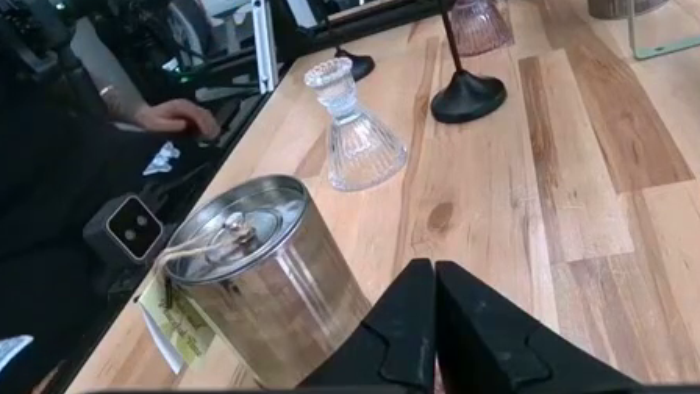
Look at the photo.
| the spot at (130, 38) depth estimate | 0.82 m |
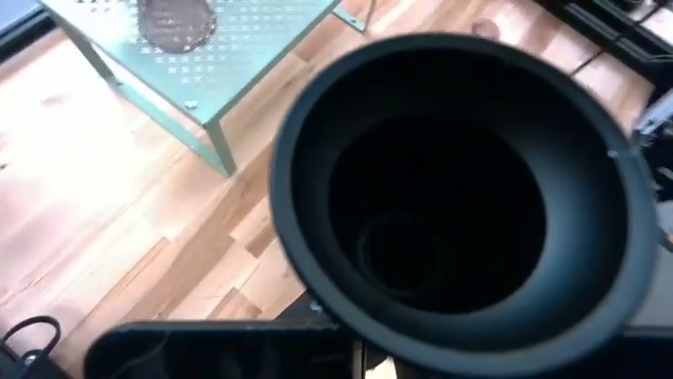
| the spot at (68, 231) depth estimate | 0.37 m |
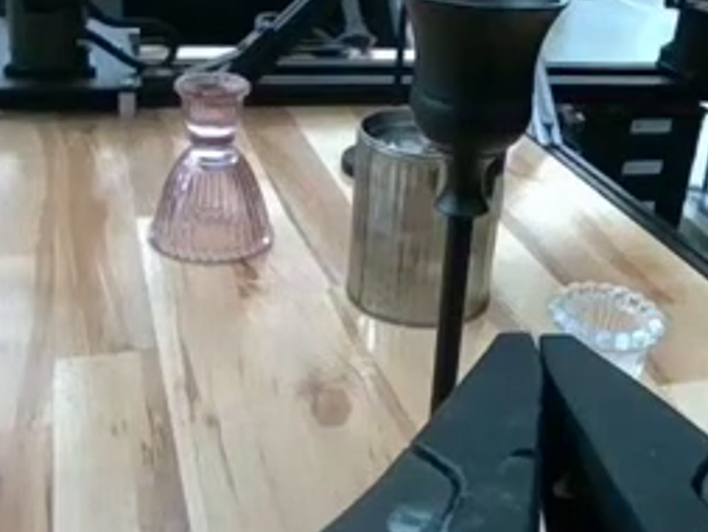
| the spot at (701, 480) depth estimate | 0.07 m |
